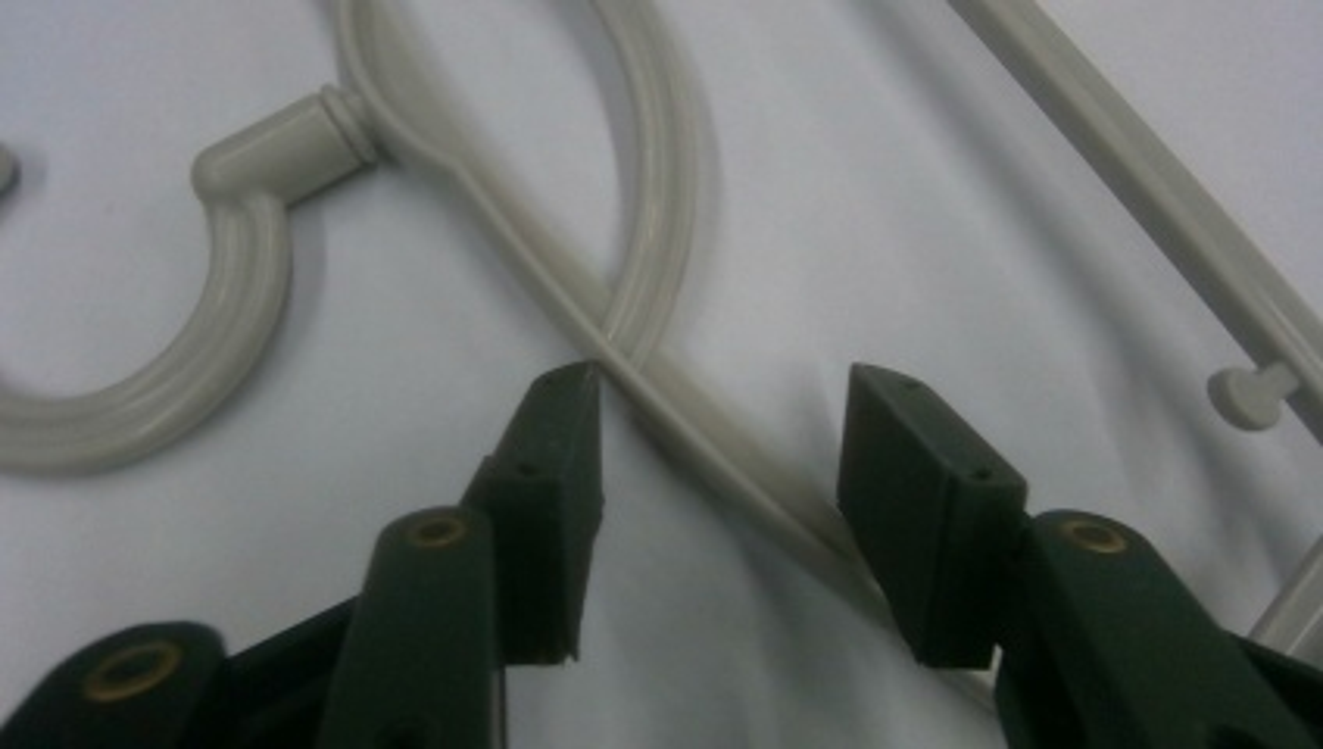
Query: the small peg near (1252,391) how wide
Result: 1.3 cm.
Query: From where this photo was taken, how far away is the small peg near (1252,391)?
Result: 11.5 cm.
